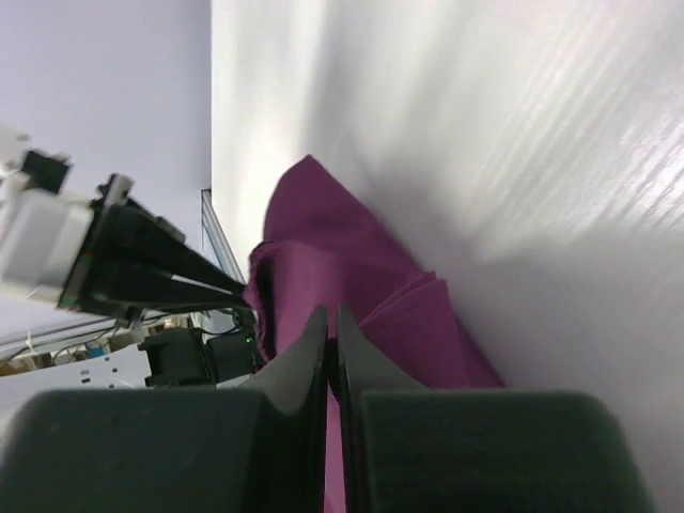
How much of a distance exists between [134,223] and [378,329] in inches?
6.31

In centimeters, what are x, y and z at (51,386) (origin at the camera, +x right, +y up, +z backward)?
(-30.1, -13.9, -43.1)

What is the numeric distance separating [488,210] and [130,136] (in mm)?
592

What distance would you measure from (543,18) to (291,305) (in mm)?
170

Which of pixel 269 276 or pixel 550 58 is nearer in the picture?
pixel 550 58

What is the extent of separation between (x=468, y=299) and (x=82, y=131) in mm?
597

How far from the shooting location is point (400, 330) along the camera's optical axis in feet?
0.469

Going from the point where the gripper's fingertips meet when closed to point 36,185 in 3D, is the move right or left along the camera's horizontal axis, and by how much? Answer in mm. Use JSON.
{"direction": "left", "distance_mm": 125}

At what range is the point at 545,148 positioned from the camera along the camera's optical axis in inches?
5.99

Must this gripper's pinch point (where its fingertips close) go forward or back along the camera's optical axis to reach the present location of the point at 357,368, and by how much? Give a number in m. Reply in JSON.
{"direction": "back", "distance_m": 0.063}

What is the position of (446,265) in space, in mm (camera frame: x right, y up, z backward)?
(56, -6, -214)

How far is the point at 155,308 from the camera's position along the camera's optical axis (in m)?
0.260

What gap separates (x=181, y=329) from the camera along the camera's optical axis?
1.725 ft

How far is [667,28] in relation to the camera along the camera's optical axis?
11.4cm

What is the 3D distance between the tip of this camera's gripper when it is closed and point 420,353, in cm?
3.3

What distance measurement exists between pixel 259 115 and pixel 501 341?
328mm

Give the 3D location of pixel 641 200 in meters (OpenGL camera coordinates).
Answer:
(0.095, 0.017, -0.127)

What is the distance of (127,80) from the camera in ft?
1.824

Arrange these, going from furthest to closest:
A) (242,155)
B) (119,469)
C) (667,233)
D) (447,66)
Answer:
(242,155) → (447,66) → (667,233) → (119,469)

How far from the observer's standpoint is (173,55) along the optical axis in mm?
560

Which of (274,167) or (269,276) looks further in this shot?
(274,167)

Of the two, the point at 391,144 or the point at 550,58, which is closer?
the point at 550,58

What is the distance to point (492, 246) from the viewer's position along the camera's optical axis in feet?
0.604

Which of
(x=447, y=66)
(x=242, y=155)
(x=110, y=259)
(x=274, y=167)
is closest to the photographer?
(x=447, y=66)

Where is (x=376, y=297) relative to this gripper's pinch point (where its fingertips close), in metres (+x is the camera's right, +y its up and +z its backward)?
(0.019, 0.001, -0.037)

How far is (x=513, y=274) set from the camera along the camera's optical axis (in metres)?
0.176

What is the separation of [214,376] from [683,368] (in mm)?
497
